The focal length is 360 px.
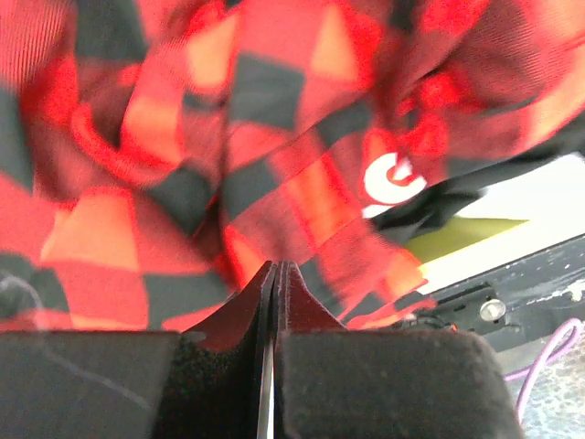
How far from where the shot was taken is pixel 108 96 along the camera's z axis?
15.8 centimetres

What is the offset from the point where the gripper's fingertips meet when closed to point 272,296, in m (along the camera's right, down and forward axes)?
(0.001, 0.003, -0.045)

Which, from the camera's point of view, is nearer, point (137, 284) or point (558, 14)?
point (558, 14)

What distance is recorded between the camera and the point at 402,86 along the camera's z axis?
0.17 meters

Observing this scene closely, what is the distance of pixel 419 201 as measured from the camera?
8.81 inches

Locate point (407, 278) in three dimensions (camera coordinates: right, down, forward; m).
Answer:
(0.064, 0.031, 0.207)

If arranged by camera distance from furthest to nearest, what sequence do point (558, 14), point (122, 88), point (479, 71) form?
point (122, 88) → point (479, 71) → point (558, 14)

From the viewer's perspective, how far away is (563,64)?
0.13 m

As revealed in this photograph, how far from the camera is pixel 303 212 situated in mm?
173

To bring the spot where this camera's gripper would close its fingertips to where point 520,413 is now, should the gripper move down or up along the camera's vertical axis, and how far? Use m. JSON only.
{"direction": "down", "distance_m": 0.249}

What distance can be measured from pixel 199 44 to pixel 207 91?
0.070 ft

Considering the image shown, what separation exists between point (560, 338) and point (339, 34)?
47.4cm

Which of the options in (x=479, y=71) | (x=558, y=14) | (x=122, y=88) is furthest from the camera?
(x=122, y=88)

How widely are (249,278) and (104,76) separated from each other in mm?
117

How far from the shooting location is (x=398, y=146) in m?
0.20

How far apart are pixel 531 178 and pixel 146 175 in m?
0.19

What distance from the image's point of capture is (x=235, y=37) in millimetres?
175

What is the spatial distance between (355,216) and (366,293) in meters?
0.04

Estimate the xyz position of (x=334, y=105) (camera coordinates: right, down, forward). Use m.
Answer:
(0.020, -0.064, 0.192)

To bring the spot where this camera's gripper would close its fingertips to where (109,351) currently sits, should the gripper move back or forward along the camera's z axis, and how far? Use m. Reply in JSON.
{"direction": "back", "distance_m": 0.117}

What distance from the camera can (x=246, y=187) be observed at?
175 millimetres

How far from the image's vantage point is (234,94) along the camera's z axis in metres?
0.17

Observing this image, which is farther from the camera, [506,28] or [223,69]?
[223,69]

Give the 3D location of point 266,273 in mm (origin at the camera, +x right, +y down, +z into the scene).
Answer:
(-10, 17, 124)

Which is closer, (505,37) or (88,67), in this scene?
(505,37)

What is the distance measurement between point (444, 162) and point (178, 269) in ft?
0.44

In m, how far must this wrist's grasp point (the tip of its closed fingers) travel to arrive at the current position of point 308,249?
0.03
